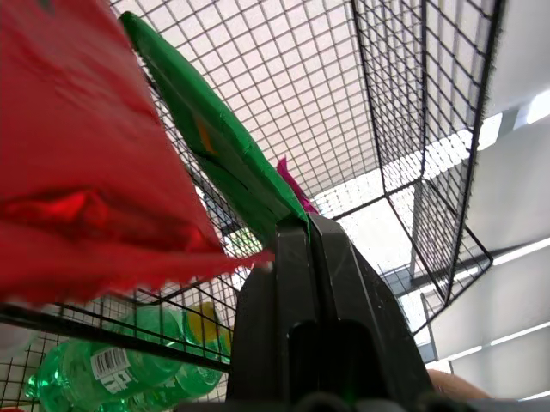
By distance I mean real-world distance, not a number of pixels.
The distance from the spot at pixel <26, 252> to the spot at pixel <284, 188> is 0.061 meters.
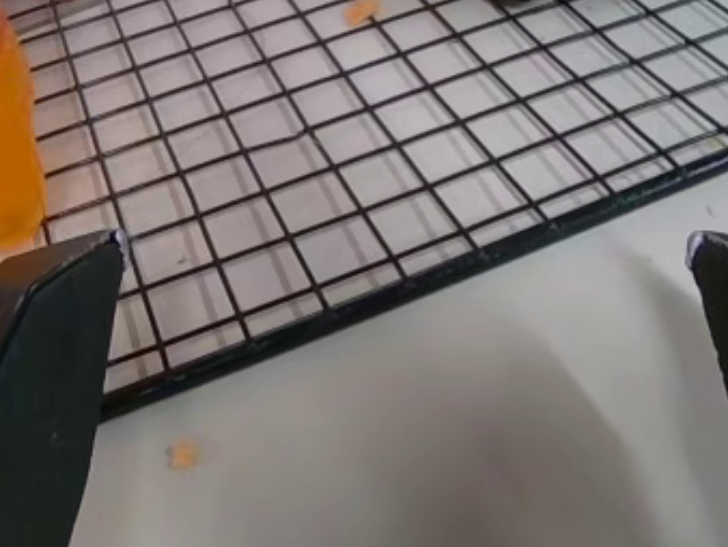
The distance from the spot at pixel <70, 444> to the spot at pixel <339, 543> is 0.042 meters.
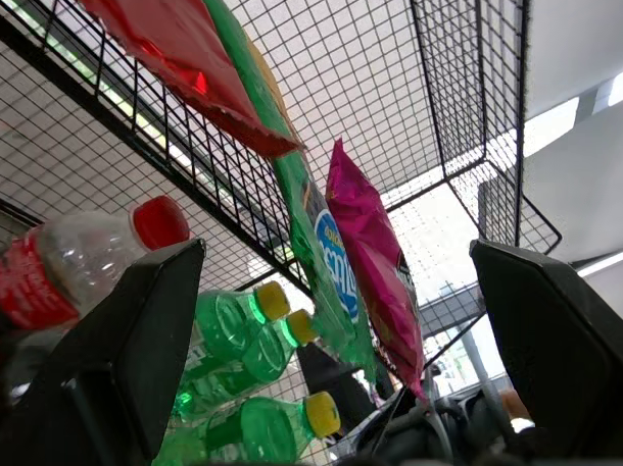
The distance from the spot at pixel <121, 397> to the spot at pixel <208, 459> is 0.258 meters.
